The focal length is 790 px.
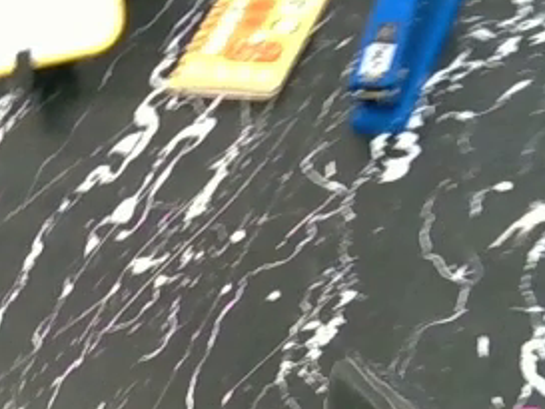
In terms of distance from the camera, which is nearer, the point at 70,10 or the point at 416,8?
the point at 416,8

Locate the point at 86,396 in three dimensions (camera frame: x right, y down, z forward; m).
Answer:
(-0.093, 0.097, 0.382)

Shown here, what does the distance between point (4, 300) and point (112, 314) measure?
0.247 feet

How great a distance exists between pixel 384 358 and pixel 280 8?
0.926 feet

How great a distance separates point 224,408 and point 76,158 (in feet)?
0.747

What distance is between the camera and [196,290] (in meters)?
0.415

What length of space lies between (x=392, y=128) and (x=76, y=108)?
228 mm

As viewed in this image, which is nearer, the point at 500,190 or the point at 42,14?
the point at 500,190

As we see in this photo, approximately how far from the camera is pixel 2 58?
56.7 cm

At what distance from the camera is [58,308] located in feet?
1.404

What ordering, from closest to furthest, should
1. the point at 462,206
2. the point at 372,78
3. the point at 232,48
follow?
the point at 462,206 < the point at 372,78 < the point at 232,48

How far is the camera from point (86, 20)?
0.558 m

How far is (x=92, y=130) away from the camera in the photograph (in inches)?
21.03

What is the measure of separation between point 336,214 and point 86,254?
0.477 feet

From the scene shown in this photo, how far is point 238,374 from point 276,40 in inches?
9.68

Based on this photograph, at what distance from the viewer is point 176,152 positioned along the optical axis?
49.6 centimetres

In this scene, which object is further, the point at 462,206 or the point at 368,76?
the point at 368,76

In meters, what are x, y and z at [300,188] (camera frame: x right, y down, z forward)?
(0.014, -0.008, 0.449)

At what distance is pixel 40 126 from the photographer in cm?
55.4

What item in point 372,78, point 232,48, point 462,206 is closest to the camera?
point 462,206

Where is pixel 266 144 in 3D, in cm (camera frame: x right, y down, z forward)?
(-0.5, -3.5, 48.0)

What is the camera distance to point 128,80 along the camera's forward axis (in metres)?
0.564

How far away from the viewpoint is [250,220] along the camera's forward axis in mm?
440
